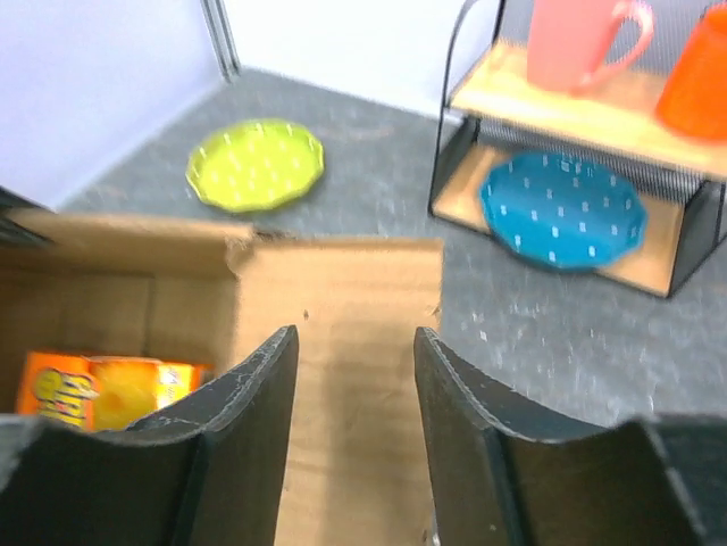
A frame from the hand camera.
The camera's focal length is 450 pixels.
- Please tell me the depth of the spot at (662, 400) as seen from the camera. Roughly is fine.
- ~43 cm
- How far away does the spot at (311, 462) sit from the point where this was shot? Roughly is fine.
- ~17 cm
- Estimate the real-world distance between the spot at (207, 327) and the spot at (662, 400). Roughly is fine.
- ~44 cm
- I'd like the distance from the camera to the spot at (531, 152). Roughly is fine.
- ~61 cm
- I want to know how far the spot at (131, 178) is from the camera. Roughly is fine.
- ~67 cm
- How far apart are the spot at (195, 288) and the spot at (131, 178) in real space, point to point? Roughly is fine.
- ~39 cm
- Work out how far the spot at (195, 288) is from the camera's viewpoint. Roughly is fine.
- ~38 cm
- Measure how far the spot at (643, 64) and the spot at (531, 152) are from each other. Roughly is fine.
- ~16 cm
